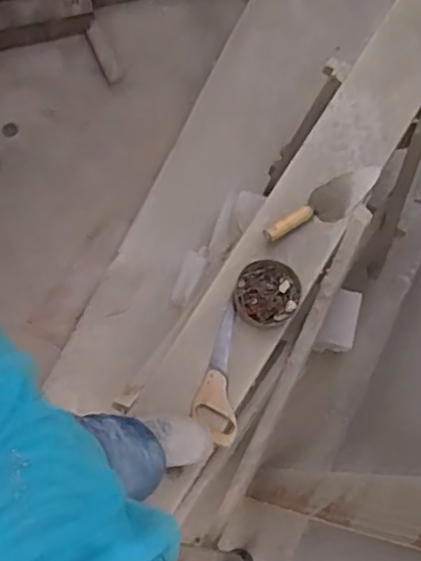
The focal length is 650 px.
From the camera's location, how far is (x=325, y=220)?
144.0cm

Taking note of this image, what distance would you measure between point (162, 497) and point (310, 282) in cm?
54.6

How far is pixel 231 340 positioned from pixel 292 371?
0.26 meters

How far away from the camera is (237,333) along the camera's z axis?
1.33m

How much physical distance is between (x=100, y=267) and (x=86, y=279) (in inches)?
2.82

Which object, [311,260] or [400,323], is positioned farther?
[400,323]

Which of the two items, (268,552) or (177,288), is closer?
(268,552)

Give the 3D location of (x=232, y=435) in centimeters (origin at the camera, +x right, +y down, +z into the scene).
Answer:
(4.6, 31.1, 127.3)

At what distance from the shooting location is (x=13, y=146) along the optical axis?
2724 millimetres

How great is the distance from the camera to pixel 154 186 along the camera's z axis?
252.2 centimetres

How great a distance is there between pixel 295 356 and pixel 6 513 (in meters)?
1.27

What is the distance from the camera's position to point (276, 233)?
1.35m

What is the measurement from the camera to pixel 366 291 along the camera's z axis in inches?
93.41

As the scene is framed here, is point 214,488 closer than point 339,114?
No

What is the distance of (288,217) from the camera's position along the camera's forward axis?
136.3 centimetres

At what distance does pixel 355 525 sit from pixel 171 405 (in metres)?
0.43

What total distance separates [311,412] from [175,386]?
3.185 feet

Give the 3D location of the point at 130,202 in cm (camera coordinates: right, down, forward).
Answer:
(-30.5, -29.8, 255.6)

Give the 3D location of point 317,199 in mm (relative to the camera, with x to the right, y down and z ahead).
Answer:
(239, -177, 1448)

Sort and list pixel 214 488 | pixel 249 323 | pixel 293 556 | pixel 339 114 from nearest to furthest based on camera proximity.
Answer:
pixel 249 323 < pixel 339 114 < pixel 214 488 < pixel 293 556

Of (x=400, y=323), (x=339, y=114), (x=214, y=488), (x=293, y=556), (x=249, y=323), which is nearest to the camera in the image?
(x=249, y=323)

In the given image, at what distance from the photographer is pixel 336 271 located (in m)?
1.46

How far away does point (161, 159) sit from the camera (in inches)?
102.66
